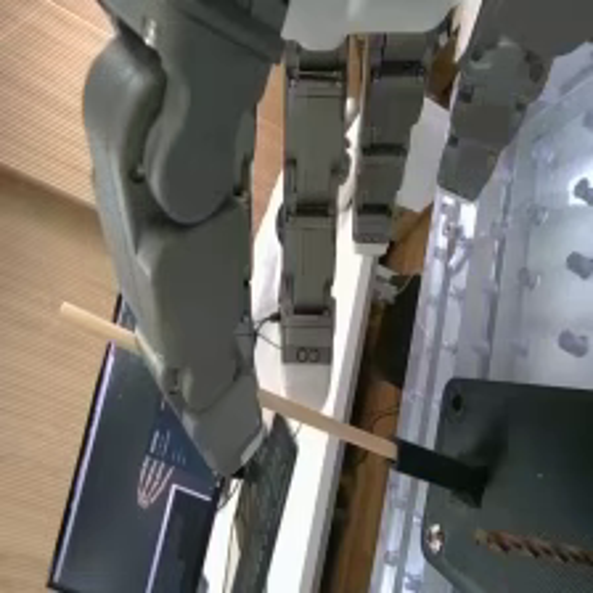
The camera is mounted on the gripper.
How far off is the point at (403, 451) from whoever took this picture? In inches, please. 6.1 inches
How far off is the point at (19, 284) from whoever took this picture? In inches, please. 88.4 inches
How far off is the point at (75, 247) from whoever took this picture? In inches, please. 92.1 inches
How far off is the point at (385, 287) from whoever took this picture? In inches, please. 38.9 inches
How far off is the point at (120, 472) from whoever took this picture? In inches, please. 31.7 inches
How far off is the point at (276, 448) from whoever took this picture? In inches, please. 27.3 inches
